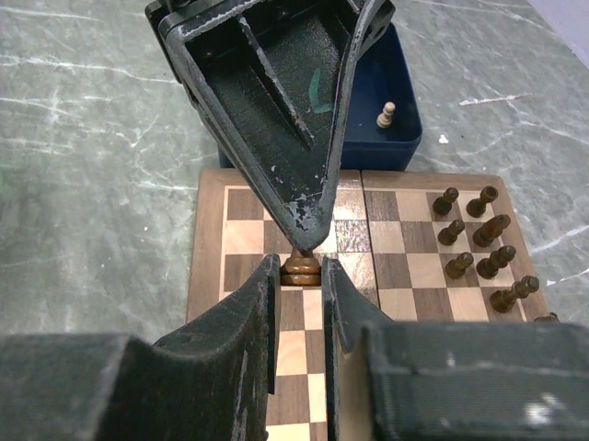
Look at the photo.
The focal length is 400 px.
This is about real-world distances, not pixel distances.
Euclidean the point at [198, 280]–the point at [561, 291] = 32.2 centimetres
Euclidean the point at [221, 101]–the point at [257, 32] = 2.7 centimetres
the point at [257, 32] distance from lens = 13.8 centimetres
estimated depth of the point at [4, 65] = 42.9 centimetres
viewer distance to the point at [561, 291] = 35.1 centimetres
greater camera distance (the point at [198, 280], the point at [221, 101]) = The point at [198, 280]
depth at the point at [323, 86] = 14.4 centimetres
